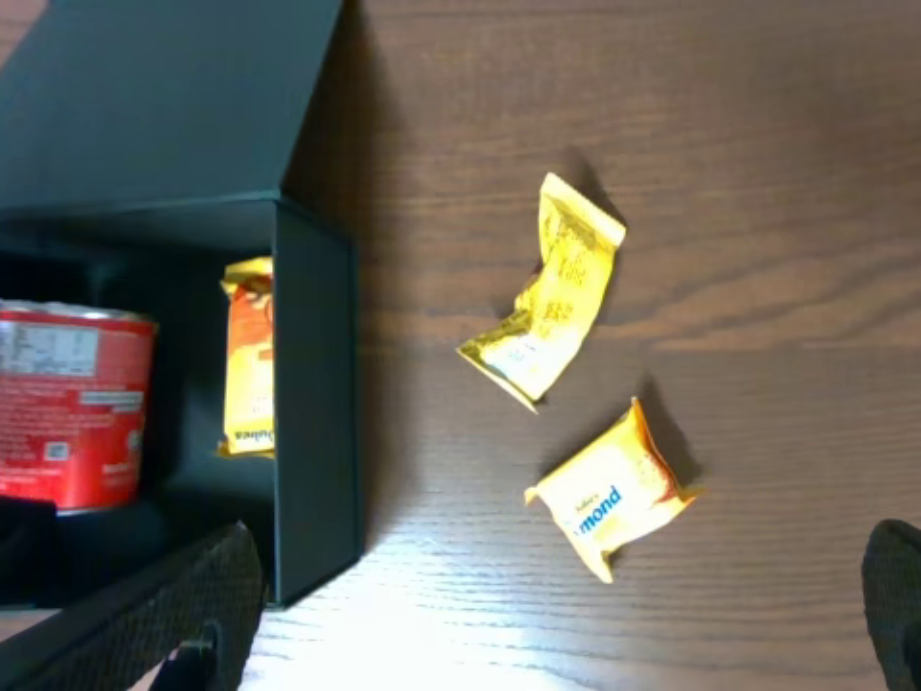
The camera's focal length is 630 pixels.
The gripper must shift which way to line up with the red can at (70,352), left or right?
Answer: Left.
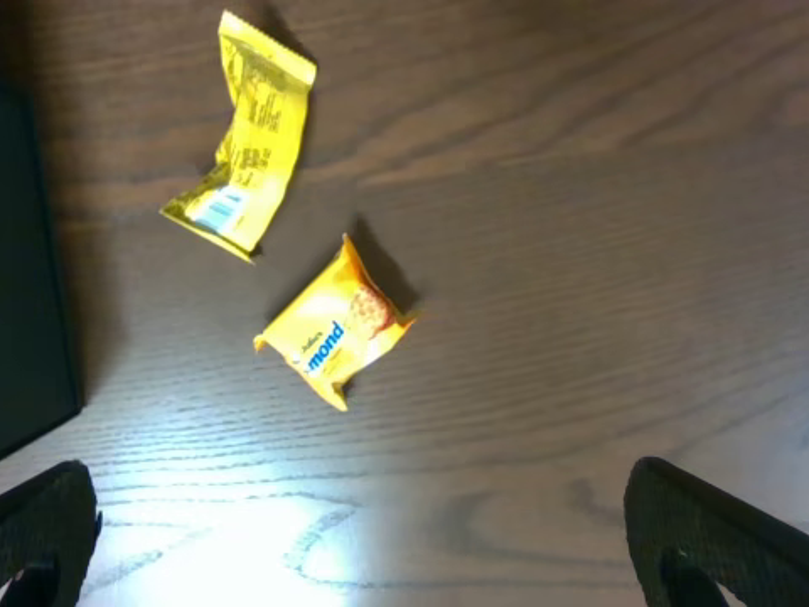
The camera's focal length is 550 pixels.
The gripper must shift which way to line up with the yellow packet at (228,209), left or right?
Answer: Left.
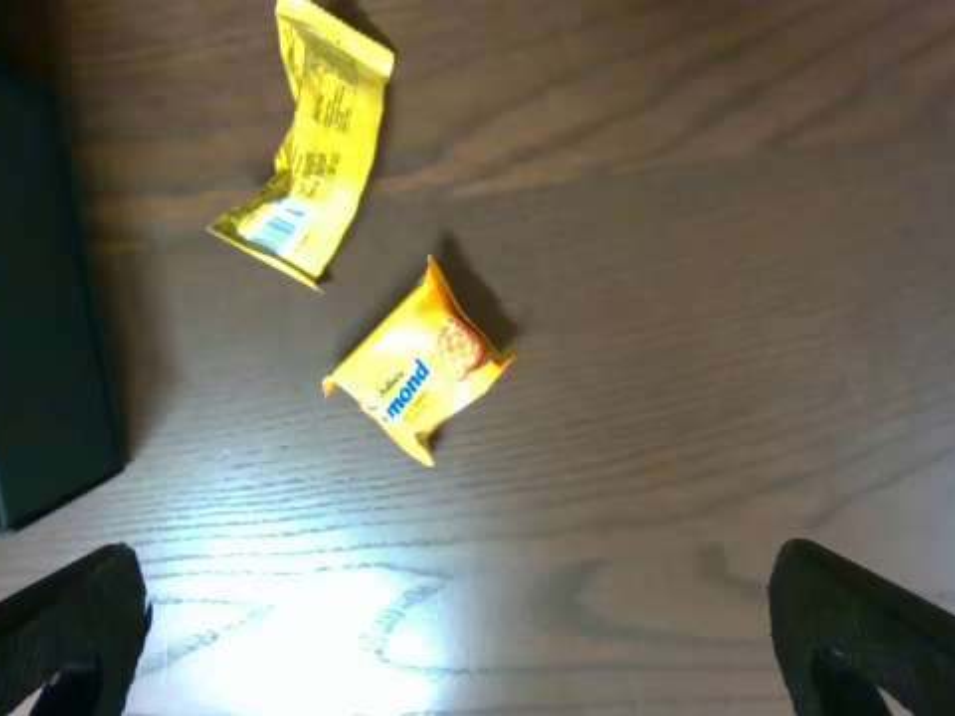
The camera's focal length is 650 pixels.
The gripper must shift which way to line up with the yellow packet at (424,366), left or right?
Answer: Left.
